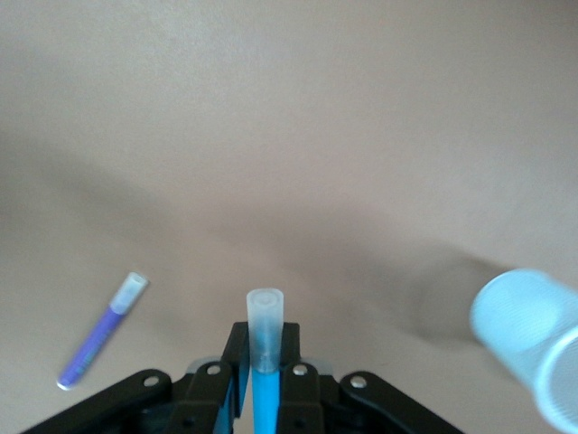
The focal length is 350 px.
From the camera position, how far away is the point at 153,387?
107 mm

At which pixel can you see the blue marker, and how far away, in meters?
[265,361], 0.152 meters

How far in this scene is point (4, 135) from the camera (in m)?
0.281

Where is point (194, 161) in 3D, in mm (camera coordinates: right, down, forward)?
(-80, -47, 288)

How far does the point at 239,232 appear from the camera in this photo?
0.302 m

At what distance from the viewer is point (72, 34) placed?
26.6 centimetres

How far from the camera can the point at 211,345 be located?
0.324 m

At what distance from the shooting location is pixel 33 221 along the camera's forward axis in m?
0.296

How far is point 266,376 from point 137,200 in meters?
0.201

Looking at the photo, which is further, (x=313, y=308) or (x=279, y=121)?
(x=313, y=308)

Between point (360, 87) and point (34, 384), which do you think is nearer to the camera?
point (360, 87)

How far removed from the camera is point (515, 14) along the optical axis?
0.885 ft

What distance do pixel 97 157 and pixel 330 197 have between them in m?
0.196

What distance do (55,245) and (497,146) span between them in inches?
15.21

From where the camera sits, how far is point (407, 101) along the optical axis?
0.924 ft

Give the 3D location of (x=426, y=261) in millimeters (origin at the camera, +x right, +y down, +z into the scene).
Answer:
(121, 39, 311)

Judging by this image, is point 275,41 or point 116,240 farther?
point 116,240

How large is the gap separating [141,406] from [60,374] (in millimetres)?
300
